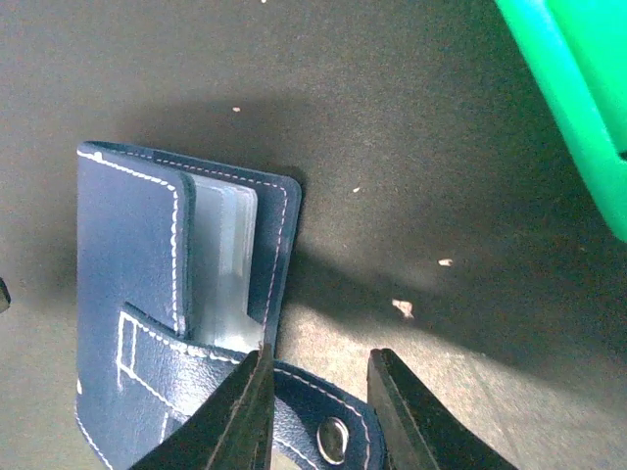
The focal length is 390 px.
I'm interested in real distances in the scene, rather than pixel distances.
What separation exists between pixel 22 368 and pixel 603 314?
25.3 centimetres

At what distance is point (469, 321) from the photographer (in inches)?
4.13

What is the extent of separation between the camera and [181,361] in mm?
98

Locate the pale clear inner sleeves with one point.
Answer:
[223, 259]

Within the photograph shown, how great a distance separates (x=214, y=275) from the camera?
11.1cm

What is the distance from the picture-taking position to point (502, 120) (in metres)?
0.094

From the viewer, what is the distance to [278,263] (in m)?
0.121

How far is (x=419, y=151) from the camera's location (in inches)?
4.04

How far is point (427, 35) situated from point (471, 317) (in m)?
0.075

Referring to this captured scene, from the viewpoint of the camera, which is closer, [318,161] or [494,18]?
[494,18]

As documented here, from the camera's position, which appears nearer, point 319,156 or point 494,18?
point 494,18

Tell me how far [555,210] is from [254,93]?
0.090 metres

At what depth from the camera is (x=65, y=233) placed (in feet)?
0.550

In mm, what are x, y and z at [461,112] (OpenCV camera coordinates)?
(39, -32, 97)

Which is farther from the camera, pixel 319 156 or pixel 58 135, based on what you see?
pixel 58 135

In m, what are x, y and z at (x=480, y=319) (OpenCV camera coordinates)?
(0.047, 0.023, 0.104)

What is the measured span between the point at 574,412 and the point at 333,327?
0.222 ft

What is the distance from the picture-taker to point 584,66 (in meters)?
0.061
